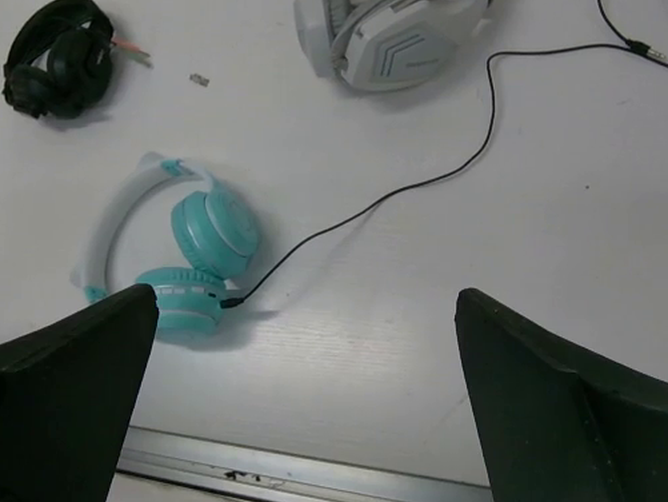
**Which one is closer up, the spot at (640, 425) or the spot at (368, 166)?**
The spot at (640, 425).

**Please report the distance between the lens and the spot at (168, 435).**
Roughly 49 cm.

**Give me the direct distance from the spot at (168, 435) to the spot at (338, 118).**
Roughly 35 cm.

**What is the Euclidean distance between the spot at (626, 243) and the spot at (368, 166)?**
Roughly 23 cm.

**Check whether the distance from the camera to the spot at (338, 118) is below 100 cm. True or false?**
True.

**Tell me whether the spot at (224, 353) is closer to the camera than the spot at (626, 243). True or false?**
False.

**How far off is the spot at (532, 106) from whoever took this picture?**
Roughly 47 cm.

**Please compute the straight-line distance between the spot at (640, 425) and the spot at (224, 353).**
Roughly 46 cm.

